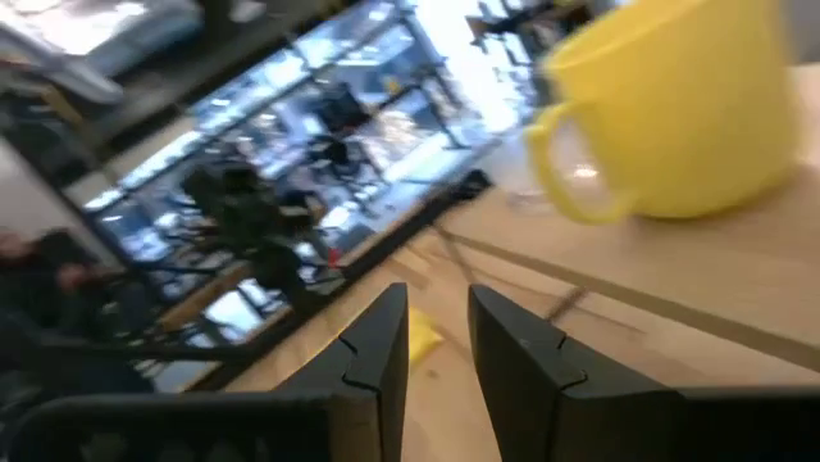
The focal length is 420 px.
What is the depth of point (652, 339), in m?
0.329
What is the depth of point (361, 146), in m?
4.755
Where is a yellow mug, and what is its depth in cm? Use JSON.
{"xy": [678, 116], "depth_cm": 15.6}
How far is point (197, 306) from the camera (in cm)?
171.6
